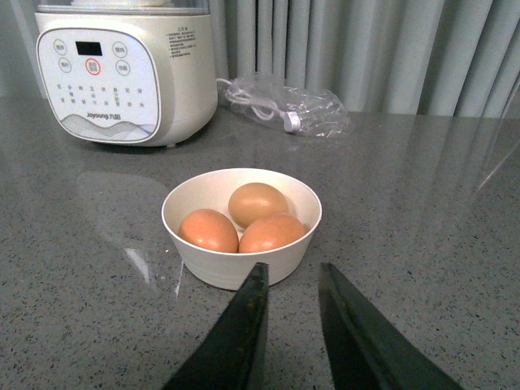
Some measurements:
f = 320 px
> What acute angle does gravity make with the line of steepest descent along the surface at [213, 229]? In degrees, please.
74
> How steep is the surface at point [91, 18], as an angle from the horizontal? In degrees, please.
49
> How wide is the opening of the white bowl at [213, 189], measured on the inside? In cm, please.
11.3
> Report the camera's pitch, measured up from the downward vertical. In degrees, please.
60
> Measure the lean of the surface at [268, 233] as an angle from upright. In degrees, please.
75
